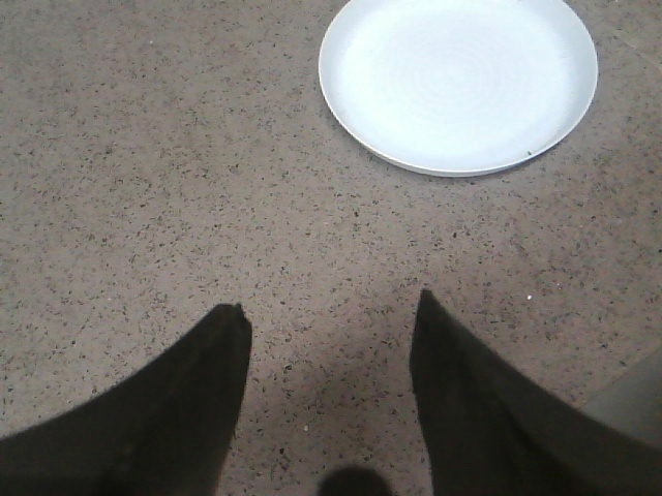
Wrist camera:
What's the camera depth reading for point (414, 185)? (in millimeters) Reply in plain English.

The distance from the camera to point (414, 185) comes out to 326 millimetres.

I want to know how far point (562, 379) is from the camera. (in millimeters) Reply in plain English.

The estimated depth of point (562, 379) from the camera is 268 millimetres.

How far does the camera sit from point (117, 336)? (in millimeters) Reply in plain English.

The distance from the camera to point (117, 336) is 299 millimetres.

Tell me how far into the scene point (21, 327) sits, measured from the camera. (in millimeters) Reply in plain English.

As far as I can tell, point (21, 327) is 307 millimetres from the camera.

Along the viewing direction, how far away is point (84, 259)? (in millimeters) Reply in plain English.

From where the picture was taken, point (84, 259) is about 324 millimetres away.

